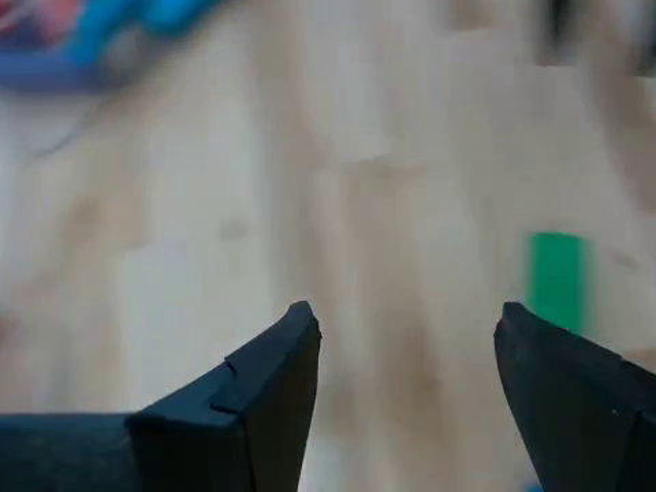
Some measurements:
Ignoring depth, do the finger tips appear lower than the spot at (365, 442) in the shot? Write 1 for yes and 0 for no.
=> 0.
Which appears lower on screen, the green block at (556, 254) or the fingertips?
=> The fingertips are lower in the camera image.
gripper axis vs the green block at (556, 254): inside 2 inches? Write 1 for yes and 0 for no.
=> 0
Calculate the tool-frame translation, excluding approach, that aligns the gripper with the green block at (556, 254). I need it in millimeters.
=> Aligning the claw with the green block at (556, 254) in the gripper frame takes 97 millimeters to the right and 32 millimeters down.
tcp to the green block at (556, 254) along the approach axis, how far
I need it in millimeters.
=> In the pointing direction, the distance still to close between the jaws and the green block at (556, 254) is 136 millimeters.
